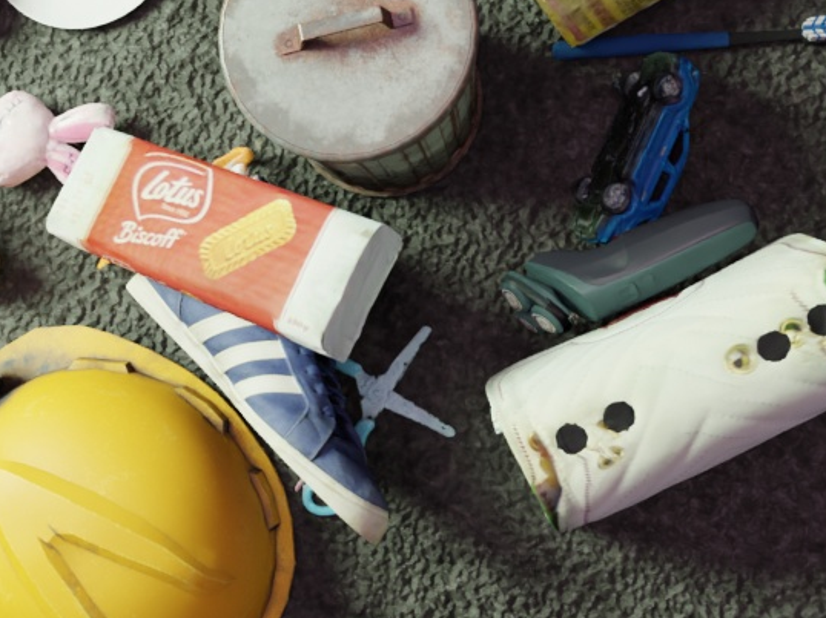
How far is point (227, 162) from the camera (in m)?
0.878
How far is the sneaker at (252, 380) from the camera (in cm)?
82.4
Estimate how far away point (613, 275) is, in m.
0.769
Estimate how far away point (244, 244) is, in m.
0.788
